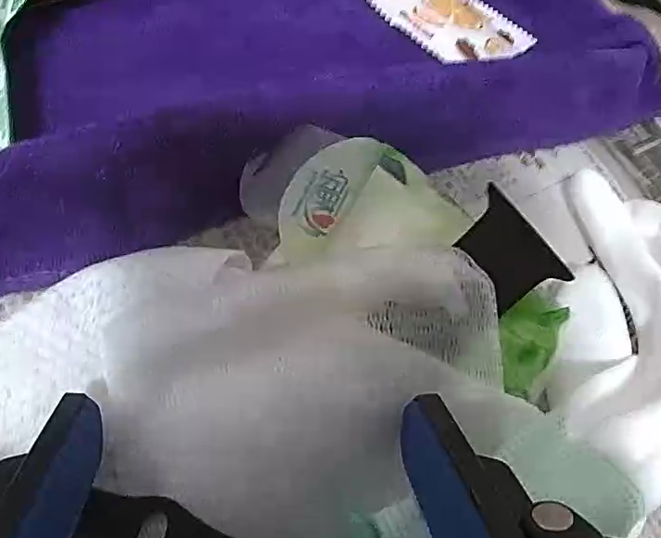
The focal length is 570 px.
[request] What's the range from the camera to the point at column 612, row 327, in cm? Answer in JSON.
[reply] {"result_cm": 14.8}
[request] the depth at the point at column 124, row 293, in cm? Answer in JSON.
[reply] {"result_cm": 12.3}
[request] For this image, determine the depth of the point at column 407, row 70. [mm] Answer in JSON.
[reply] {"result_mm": 153}
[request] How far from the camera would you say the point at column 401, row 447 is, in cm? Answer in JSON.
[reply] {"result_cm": 11.4}
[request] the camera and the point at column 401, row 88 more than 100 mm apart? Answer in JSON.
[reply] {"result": true}
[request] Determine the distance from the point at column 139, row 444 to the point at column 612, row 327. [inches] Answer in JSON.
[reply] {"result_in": 5.0}
